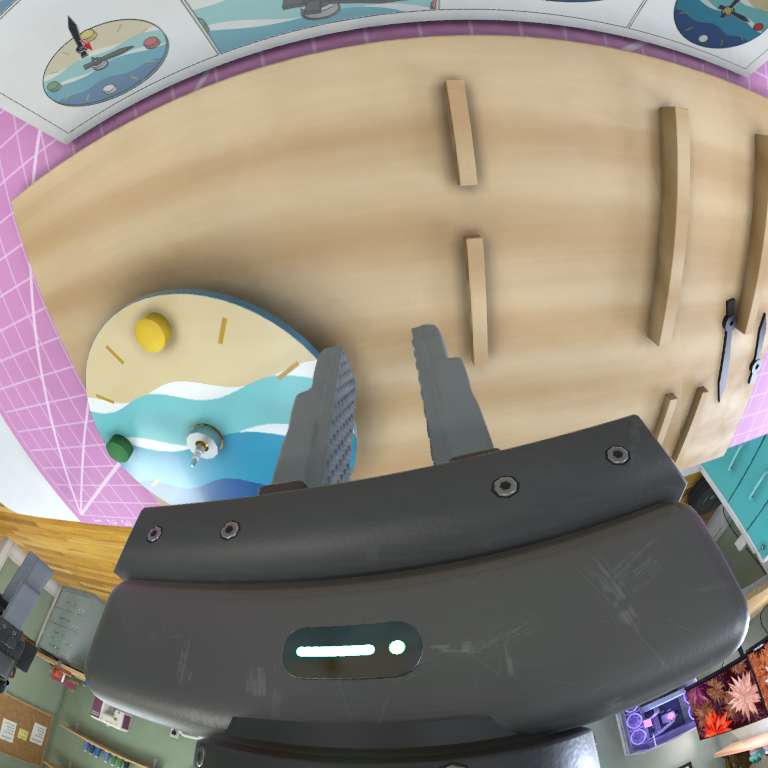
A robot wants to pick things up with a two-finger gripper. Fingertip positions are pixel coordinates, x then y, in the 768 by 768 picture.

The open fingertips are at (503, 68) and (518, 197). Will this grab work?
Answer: No

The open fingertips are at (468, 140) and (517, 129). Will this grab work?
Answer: No

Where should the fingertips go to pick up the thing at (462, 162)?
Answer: [[424, 135], [492, 131]]

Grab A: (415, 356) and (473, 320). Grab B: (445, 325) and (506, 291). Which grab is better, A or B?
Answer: B

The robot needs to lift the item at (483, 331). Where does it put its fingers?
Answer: [[446, 304], [504, 297]]

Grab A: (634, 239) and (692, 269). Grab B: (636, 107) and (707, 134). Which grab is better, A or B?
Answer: A

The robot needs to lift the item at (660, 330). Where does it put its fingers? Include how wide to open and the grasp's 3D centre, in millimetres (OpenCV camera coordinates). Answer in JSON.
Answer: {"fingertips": [[632, 242], [698, 248]], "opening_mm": 55, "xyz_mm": [161, -79, 163]}

